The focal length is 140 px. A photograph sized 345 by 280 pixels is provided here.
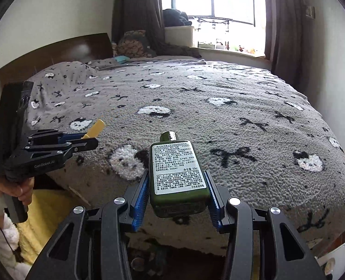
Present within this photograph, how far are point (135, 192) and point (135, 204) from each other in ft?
0.040

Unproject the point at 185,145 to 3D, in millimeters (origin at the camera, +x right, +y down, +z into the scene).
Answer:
(11, 4, 122)

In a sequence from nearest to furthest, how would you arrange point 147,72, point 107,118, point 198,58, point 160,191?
point 160,191
point 107,118
point 147,72
point 198,58

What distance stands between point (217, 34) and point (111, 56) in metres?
1.533

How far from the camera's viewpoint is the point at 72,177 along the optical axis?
0.880 ft

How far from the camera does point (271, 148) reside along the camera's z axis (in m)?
0.242

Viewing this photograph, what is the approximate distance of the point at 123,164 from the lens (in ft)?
0.789

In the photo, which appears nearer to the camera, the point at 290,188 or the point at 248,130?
the point at 290,188

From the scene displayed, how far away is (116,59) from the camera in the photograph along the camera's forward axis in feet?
4.277

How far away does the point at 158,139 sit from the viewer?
286 mm

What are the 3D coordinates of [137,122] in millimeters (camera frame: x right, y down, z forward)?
(-86, -44, 347)

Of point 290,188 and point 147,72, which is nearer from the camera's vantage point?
point 290,188

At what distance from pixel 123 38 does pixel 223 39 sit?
1.410 m

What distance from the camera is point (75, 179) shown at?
10.38 inches

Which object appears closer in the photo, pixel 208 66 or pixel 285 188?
pixel 285 188

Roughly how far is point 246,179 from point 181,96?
357mm

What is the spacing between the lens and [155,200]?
0.271 feet

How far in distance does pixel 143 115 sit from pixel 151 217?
25.7 cm

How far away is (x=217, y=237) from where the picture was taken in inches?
7.23

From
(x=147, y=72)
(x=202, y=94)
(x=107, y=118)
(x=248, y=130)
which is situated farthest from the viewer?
(x=147, y=72)

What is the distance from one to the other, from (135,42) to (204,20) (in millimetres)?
1046

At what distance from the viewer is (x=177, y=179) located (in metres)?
0.093
